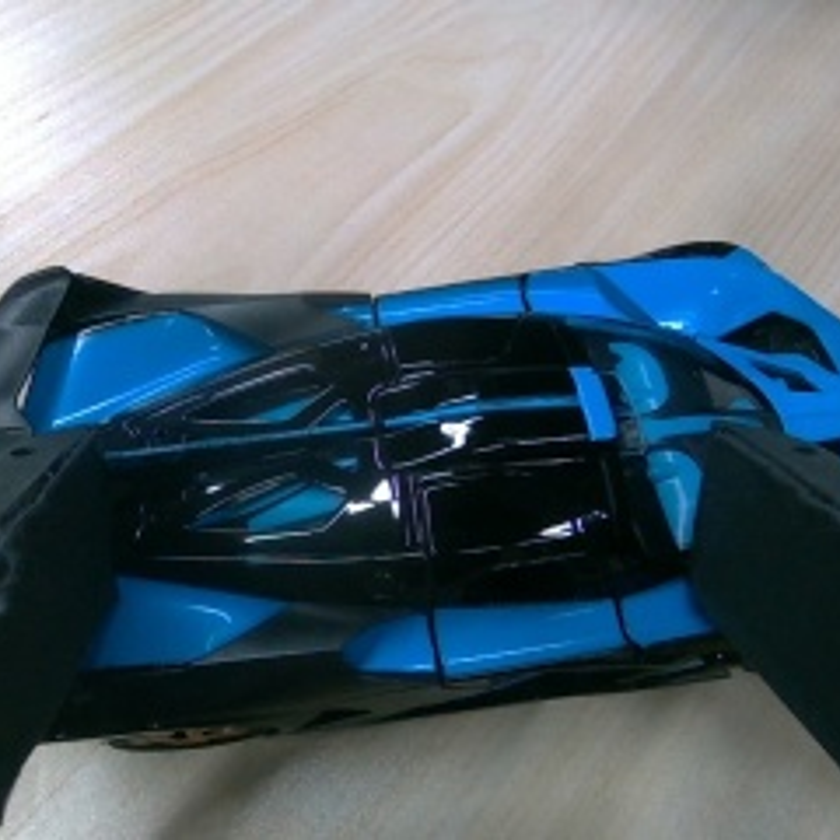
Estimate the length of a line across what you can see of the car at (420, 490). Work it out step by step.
True span ~ 6.2 cm
Endpoints: (412, 290), (430, 713)
Span in pixels = sqrt((430 - 412)**2 + (713 - 290)**2) = 423 px
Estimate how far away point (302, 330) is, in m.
0.117
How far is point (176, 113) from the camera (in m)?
0.185
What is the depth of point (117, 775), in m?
0.113
